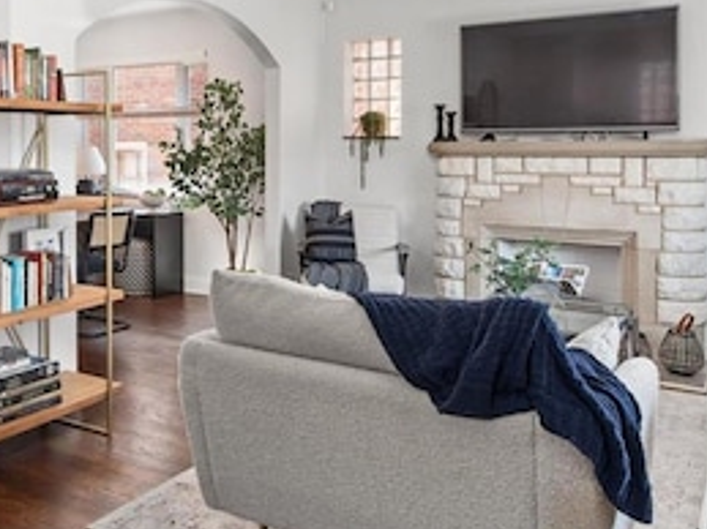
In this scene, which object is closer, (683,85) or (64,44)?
(64,44)

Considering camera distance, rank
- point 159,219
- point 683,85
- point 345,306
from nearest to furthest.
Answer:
point 345,306
point 683,85
point 159,219

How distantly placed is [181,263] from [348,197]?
165cm

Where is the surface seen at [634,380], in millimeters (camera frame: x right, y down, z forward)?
(739, 298, 2539)

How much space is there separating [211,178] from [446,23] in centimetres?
205

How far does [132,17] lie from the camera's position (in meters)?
7.08

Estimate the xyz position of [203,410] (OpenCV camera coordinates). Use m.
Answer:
(-0.47, 0.44, 2.55)

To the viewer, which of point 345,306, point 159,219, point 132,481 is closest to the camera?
point 345,306

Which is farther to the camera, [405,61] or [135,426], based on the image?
[405,61]

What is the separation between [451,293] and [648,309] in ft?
3.78

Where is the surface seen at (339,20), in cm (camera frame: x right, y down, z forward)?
(-11, -188, 628)

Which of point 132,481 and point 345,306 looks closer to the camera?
point 345,306

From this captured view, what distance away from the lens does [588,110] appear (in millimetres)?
5529

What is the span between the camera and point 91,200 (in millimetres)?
3607

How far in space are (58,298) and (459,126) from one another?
3.40 meters

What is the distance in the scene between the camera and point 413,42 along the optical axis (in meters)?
6.04

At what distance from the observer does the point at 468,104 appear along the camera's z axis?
587 centimetres

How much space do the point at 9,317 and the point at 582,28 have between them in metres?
4.01

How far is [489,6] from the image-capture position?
227 inches

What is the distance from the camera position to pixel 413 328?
7.20ft

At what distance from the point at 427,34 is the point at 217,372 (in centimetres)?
414

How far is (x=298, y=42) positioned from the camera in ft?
19.6

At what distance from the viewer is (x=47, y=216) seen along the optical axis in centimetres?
369
